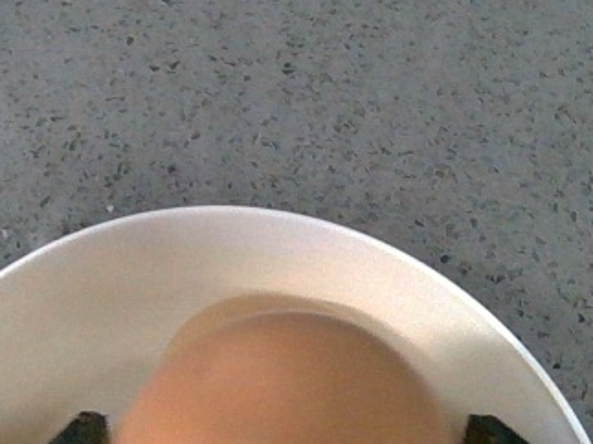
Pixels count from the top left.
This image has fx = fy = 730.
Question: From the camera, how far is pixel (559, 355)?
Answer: 0.177 m

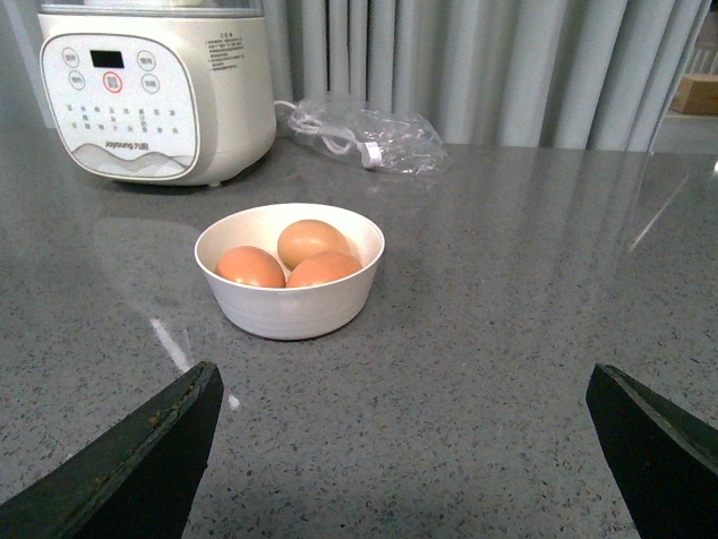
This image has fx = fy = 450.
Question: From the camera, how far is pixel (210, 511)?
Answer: 0.180 m

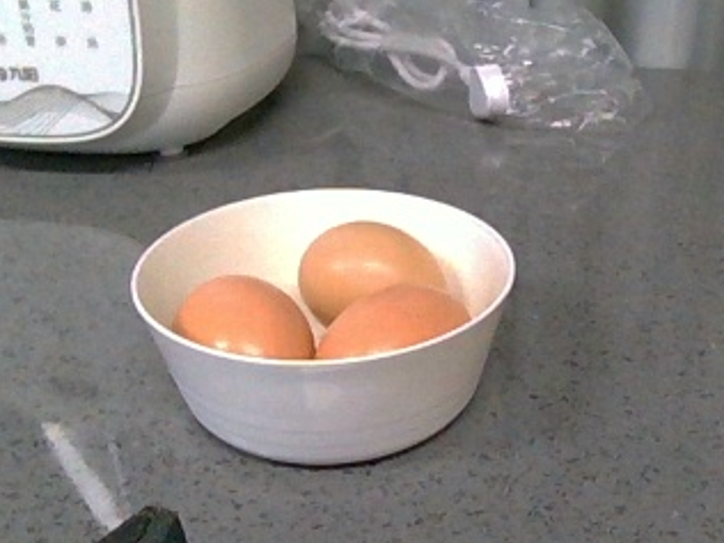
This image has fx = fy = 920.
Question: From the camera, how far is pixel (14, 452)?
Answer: 0.288 m

